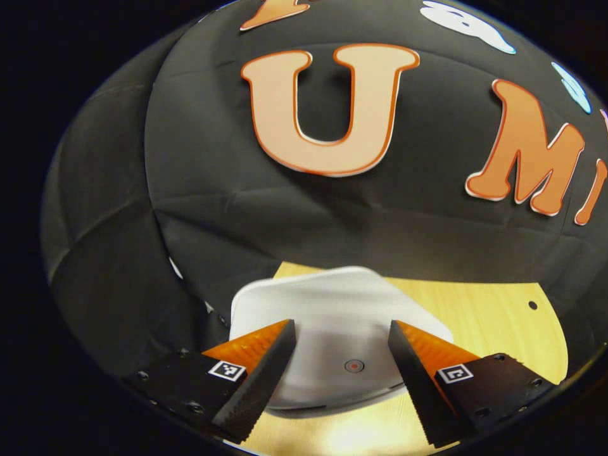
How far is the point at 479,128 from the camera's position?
0.216 metres

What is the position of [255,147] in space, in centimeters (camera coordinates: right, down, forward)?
(-11.2, -19.5, 40.3)

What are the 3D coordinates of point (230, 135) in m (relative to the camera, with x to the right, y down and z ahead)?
(-0.175, -0.232, 0.396)

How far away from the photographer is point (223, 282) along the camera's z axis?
0.708 m

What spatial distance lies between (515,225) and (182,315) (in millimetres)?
1117

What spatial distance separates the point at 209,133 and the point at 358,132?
1.123 ft

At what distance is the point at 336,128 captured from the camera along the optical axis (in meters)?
0.323

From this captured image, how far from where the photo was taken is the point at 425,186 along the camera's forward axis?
341mm

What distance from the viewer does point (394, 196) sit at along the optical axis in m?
0.383

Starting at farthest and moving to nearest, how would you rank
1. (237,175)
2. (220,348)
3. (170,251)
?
1. (170,251)
2. (237,175)
3. (220,348)

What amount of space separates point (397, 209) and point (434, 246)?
17.1 centimetres

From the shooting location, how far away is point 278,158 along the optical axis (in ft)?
1.316

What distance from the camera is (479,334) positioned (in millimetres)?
346

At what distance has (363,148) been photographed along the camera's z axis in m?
0.315

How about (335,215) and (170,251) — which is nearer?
(335,215)

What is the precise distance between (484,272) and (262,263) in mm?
737

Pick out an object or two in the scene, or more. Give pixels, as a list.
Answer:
- white lid (329, 304)
- bin (342, 329)

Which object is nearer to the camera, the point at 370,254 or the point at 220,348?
the point at 220,348
